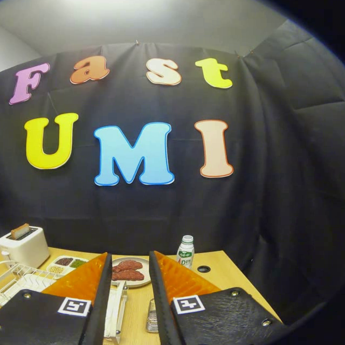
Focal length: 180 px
### What's the distance between the white toaster near (25,246) and the small bottle near (185,251)?
541mm.

### Along the viewing direction, how far away is the white toaster near (25,246)?
382mm.

### Find which of the spot at pixel (117,227) and the small bottle near (185,251) lies farther from the camera.
The spot at pixel (117,227).

### Say how far the spot at pixel (78,236) is from the spot at pixel (162,108).
757mm.

